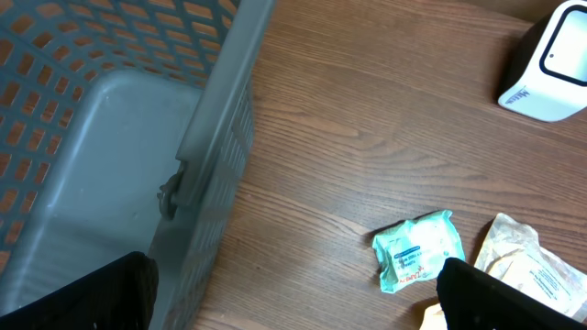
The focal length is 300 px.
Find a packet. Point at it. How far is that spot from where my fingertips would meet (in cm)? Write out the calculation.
Where the fingertips would meet: at (291, 271), depth: about 9.5 cm
Packet: at (415, 246), depth: about 36.6 cm
Ahead = object depth - fingertip depth = 36.6 - 9.5 = 27.1 cm
Right of the fingertips: about 15.0 cm
Down from the fingertips: about 6.5 cm
Distance = sqrt(ahead^2 + right^2 + down^2) = sqrt(27.1^2 + 15.0^2 + 6.5^2) = 31.6 cm
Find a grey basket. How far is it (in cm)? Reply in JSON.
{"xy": [115, 105], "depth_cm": 39.8}
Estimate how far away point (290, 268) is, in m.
0.39
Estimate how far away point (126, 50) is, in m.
0.35
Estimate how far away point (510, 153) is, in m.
0.41
